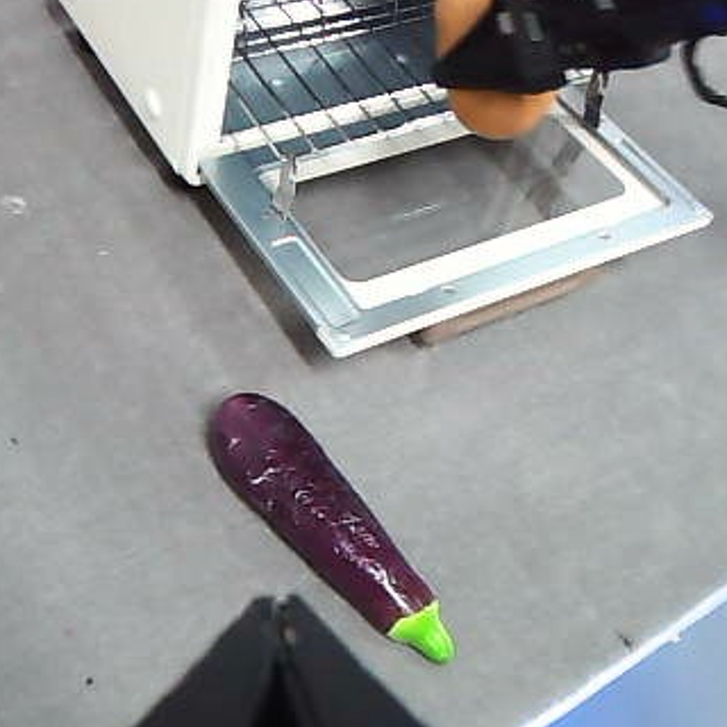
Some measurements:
Give an estimate of the overall length of the purple eggplant. (Unit: centimetres) 16.2
To grasp the purple eggplant, what opening width is needed? (Unit: centimetres) 4.0
In this picture, how far from the camera is the purple eggplant? (Unit: centimetres) 50.7
